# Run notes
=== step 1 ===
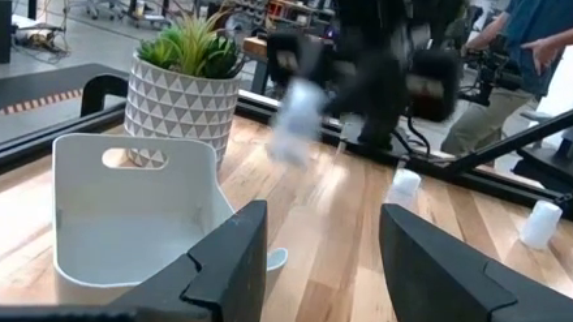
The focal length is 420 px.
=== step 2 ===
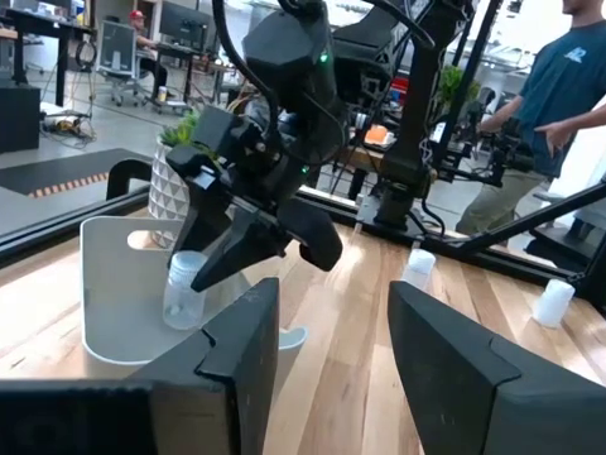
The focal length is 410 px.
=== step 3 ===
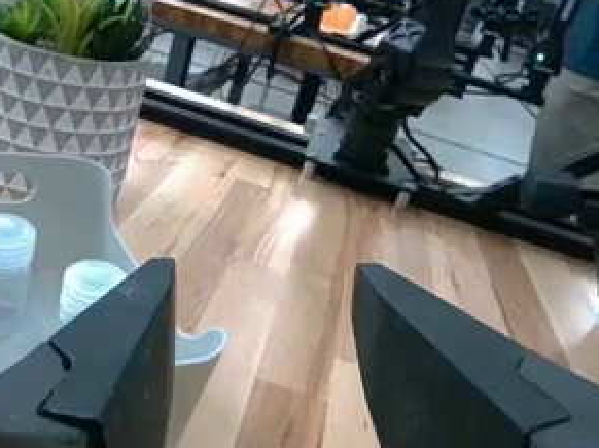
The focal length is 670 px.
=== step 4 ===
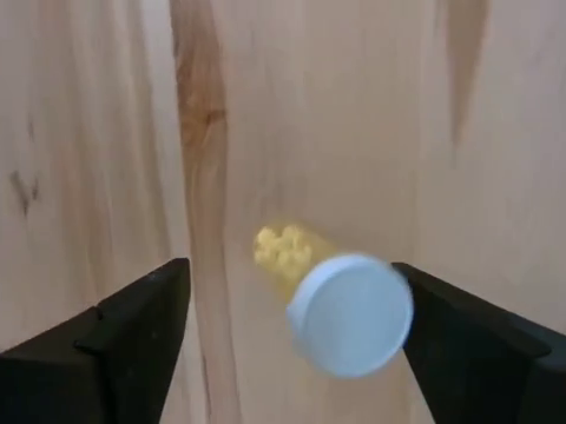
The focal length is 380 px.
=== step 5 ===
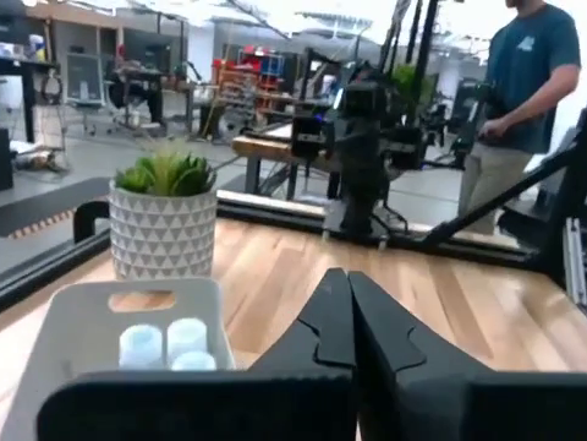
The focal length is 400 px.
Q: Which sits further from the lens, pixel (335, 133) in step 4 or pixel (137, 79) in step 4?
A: Pixel (335, 133) in step 4
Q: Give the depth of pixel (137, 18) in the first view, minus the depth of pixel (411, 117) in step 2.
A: 3787 mm
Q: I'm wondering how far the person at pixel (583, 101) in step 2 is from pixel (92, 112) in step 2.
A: 4531 mm
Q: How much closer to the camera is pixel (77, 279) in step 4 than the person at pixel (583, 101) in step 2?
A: 1406 mm
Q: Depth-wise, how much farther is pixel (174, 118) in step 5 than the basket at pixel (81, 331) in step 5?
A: 4136 mm
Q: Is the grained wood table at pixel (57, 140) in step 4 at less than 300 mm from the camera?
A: Yes
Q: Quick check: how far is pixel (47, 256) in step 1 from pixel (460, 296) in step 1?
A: 365 mm
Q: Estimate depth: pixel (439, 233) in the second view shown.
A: 761 mm
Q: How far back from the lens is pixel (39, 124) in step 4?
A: 128 mm
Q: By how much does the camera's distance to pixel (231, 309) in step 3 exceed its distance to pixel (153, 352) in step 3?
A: 383 mm
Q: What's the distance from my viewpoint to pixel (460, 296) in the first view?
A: 65 mm
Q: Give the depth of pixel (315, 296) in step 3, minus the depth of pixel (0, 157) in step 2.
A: -2228 mm
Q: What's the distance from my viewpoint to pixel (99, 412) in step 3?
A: 63 mm
